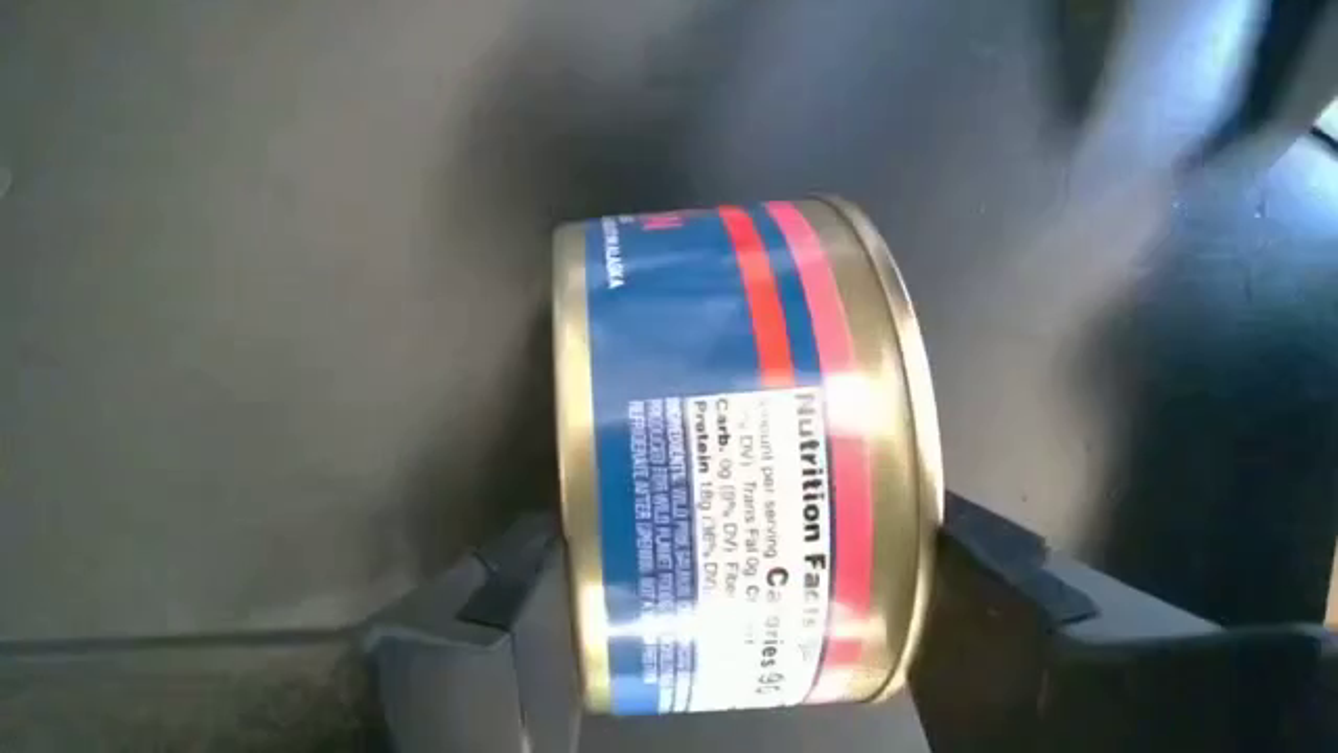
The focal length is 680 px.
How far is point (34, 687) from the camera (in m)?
0.03
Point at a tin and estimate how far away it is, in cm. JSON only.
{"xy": [749, 461], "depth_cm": 8.1}
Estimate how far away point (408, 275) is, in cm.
14.7
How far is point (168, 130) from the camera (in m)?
0.14
